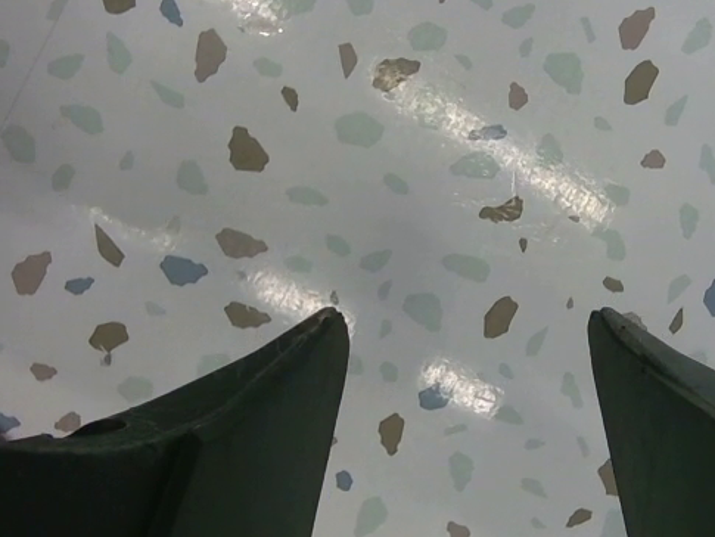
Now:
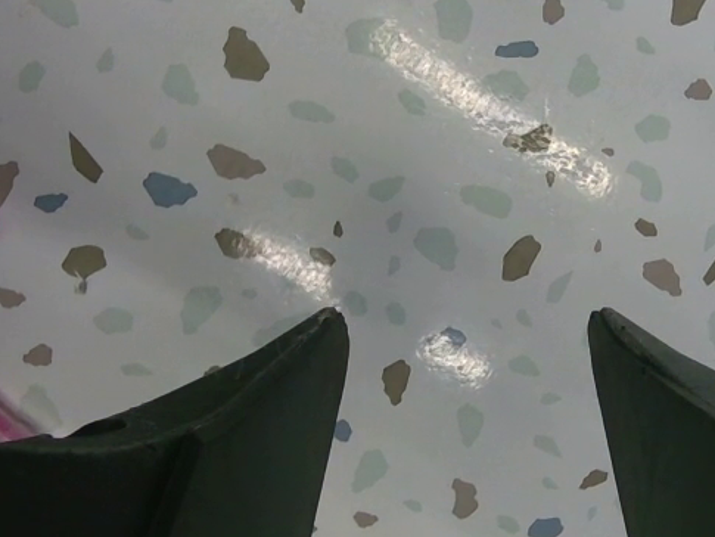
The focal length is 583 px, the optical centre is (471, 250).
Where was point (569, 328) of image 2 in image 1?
[548, 378]
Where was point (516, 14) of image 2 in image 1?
[485, 102]
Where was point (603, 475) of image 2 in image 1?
[588, 514]
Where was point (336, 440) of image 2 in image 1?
[337, 487]
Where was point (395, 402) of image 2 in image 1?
[391, 452]
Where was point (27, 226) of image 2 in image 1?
[58, 307]
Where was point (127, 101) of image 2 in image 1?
[145, 194]
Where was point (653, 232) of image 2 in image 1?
[620, 288]
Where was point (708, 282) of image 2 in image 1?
[673, 331]
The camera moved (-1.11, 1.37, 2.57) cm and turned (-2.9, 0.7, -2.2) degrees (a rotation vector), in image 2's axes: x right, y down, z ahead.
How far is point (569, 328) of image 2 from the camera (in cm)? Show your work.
In image 1: (548, 378)
Lens distortion: small
Corrected for the turn = (548, 378) rotated by (2.9, -0.7, 2.2) degrees = (536, 350)
Parallax in x = 536 − 569 = -33 px
Pixels from centre = 536 − 471 = 65 px
Depth = (focal length × move right − pixels from centre × move ahead) / parallax = (583 × (-1.11) − 65 × 2.57) / (-33) = (-647.13 − 167.05) / (-33) = -814.18 / (-33) = 24.7 cm
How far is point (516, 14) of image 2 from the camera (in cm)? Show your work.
In image 1: (485, 102)
Lens distortion: small
Corrected for the turn = (485, 102) rotated by (2.9, -0.7, 2.2) degrees = (484, 71)
Parallax in y = 71 − 14 = 57 px
Pixels from centre = 71 − 250 = -179 px
Depth = (focal length × move down − pixels from centre × move ahead) / parallax = (583 × 1.37 − (-179) × 2.57) / 57 = (798.71 − (-460.03)) / 57 = 1258.74 / 57 = 22.1 cm
